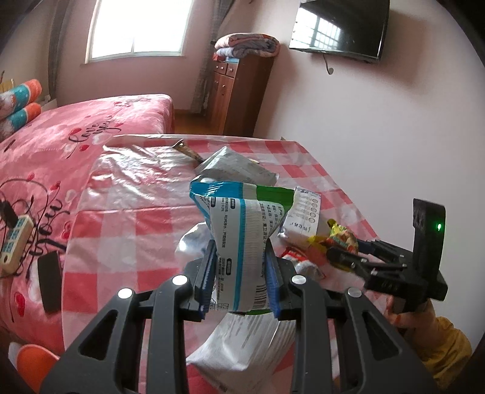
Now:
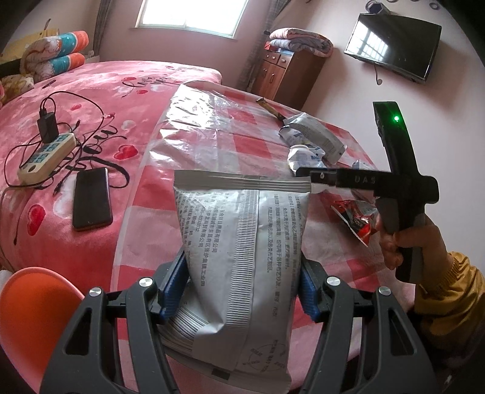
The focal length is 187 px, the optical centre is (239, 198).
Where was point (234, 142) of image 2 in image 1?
[135, 222]
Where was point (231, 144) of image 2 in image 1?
[132, 226]
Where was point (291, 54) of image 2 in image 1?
[237, 61]
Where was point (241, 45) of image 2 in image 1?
[191, 60]
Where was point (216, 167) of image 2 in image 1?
[114, 263]
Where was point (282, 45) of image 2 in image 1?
[227, 53]
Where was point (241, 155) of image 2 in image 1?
[139, 238]
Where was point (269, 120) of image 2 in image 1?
[185, 168]
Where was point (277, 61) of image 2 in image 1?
[226, 71]
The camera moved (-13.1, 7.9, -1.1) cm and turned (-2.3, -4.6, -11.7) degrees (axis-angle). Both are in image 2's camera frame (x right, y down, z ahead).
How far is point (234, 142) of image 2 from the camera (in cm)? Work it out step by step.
Same point in image 1: (135, 222)
Lens distortion: too large to triangulate
Estimated depth ~ 27.0 cm
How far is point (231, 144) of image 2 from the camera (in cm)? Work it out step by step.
Same point in image 1: (132, 226)
Lens distortion: too large to triangulate
Estimated depth ~ 26.3 cm
